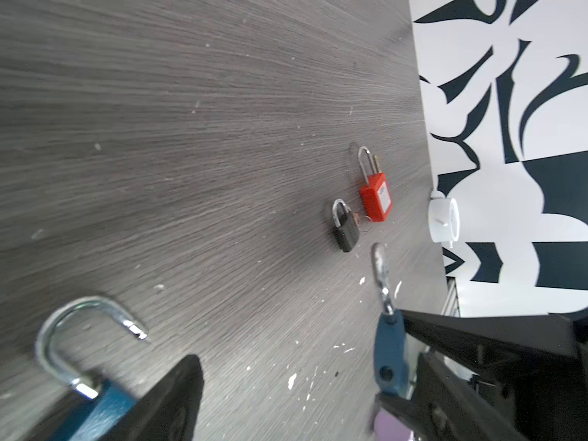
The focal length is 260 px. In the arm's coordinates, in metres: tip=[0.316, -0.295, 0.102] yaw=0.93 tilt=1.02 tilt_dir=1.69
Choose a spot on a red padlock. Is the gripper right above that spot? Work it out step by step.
Red padlock: at (376, 194)
Spot straight below the gripper: (188, 334)
Error right in the picture ≈ 0.205 m
Error up in the picture ≈ 0.114 m
Picture right, in the arm's axes = (cos(yaw), sin(yaw)) = (cos(0.93), sin(0.93)) = (0.598, 0.802)
Picture up, in the arm's axes = (-sin(yaw), cos(yaw)) = (-0.802, 0.598)
Move = error right × picture right + error up × picture up = 0.205 × (0.598, 0.802) + 0.114 × (-0.802, 0.598) = (0.031, 0.233) m
Target = tip + move = (0.316, -0.295) + (0.031, 0.233) = (0.347, -0.062) m
Distance to move = √(0.031² + 0.233²) = 0.235 m
Lined up (within 0.02 m)? 0.235 ≥ 0.02, so no
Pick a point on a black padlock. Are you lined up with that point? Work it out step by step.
Black padlock: at (345, 231)
Spot straight below the gripper: (188, 334)
Error right in the picture ≈ 0.151 m
Error up in the picture ≈ 0.069 m
Picture right, in the arm's axes = (cos(yaw), sin(yaw)) = (cos(0.93), sin(0.93)) = (0.598, 0.802)
Picture up, in the arm's axes = (-sin(yaw), cos(yaw)) = (-0.802, 0.598)
Move = error right × picture right + error up × picture up = 0.151 × (0.598, 0.802) + 0.069 × (-0.802, 0.598) = (0.035, 0.162) m
Target = tip + move = (0.316, -0.295) + (0.035, 0.162) = (0.351, -0.133) m
Distance to move = √(0.035² + 0.162²) = 0.166 m
Lined up (within 0.02 m)? 0.166 ≥ 0.02, so no
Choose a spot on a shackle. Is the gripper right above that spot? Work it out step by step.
Shackle: at (66, 373)
Spot straight below the gripper: (188, 334)
Error right in the picture ≈ -0.052 m
Error up in the picture ≈ -0.004 m
Picture right, in the arm's axes = (cos(yaw), sin(yaw)) = (cos(0.93), sin(0.93)) = (0.598, 0.802)
Picture up, in the arm's axes = (-sin(yaw), cos(yaw)) = (-0.802, 0.598)
Move = error right × picture right + error up × picture up = -0.052 × (0.598, 0.802) + (-0.004) × (-0.802, 0.598) = (-0.028, -0.044) m
Target = tip + move = (0.316, -0.295) + (-0.028, -0.044) = (0.288, -0.339) m
Distance to move = √((-0.028)² + (-0.044)²) = 0.052 m
Lined up (within 0.02 m)? 0.052 ≥ 0.02, so no
